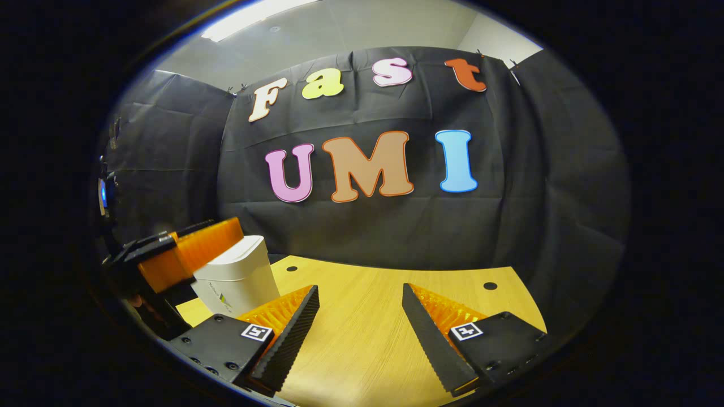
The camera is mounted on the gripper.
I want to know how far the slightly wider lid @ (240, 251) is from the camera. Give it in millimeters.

About 303 mm

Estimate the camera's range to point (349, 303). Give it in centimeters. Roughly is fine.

About 55 cm

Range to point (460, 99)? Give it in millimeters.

About 564 mm

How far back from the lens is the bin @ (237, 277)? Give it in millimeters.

About 271 mm

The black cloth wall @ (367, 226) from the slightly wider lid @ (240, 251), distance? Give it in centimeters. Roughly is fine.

About 59 cm

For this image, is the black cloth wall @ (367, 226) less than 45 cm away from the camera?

Nope

